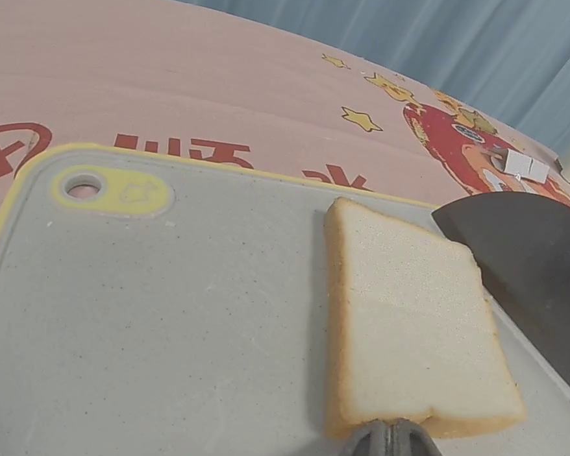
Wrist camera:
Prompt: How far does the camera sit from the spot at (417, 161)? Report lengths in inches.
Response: 10.0

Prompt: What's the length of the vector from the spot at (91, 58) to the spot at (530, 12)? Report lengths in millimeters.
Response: 1353

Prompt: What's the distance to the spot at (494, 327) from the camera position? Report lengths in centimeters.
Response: 11.2

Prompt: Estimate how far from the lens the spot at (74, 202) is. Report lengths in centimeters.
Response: 11.8

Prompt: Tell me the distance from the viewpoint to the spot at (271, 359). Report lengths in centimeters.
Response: 9.9

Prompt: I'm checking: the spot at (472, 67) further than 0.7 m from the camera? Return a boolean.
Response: True

